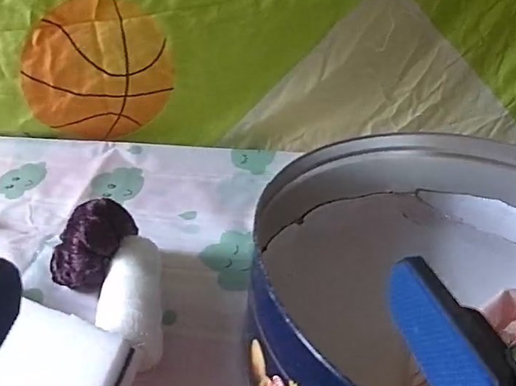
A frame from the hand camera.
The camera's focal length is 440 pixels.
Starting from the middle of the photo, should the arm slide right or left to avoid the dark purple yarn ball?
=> right
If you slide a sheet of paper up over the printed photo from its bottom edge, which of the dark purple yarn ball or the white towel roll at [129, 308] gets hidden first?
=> the white towel roll
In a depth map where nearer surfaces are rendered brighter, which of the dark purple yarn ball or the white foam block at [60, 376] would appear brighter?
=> the white foam block
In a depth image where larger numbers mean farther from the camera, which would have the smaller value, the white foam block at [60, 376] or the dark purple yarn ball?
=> the white foam block
